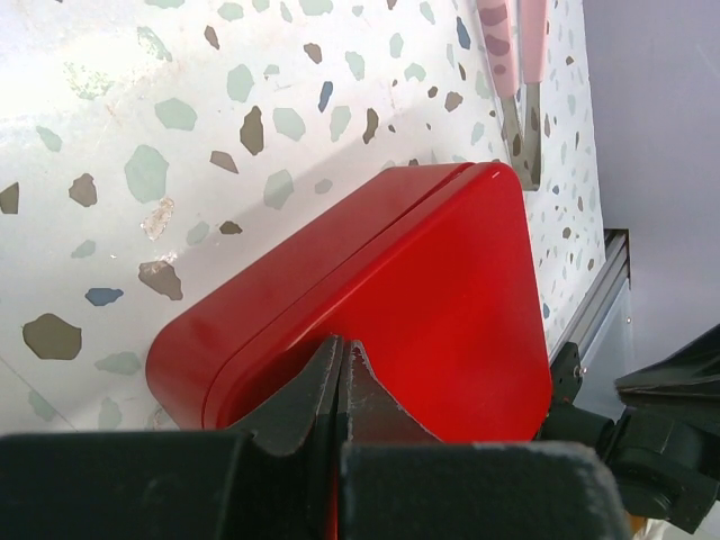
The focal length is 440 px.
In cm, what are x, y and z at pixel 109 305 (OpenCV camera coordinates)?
(-9.5, 1.2, 16.1)

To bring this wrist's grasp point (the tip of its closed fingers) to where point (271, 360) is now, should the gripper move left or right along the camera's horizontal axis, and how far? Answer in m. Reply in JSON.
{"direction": "left", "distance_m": 0.022}

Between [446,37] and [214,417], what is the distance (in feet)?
0.850

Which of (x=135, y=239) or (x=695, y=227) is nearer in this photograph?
(x=135, y=239)

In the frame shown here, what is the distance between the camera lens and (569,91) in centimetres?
41.6

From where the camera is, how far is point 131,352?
0.553 ft

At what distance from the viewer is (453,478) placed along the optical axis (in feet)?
0.103

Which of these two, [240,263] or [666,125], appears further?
[666,125]

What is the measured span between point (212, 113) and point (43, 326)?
10.1 cm

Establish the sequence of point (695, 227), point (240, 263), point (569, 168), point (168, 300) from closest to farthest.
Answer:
point (168, 300) < point (240, 263) < point (569, 168) < point (695, 227)

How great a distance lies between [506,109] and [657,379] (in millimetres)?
218

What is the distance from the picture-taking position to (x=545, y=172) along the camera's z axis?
0.400 m

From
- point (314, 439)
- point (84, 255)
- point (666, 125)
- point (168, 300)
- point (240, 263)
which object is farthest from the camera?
point (666, 125)

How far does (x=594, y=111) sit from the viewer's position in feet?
1.670

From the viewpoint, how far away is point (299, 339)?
14.2cm

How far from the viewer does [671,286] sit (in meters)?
0.586

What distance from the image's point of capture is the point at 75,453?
0.105ft

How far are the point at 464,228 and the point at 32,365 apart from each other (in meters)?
0.171

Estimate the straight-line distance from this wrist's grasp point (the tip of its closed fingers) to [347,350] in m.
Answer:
0.021

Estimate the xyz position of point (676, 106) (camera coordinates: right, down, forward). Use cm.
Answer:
(32.7, -17.7, 45.8)

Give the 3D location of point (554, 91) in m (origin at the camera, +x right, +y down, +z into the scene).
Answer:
(0.169, -0.164, 0.393)

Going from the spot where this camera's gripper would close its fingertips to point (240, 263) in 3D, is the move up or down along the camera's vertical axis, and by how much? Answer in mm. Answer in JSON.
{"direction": "up", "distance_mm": 29}

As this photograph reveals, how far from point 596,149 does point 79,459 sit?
24.02 inches

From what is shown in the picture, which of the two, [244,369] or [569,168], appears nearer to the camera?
[244,369]

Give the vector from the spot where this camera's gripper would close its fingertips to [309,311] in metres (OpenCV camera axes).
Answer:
(-0.011, -0.012, 0.000)

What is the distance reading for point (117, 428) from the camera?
0.553 feet

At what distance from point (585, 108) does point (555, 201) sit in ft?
0.368
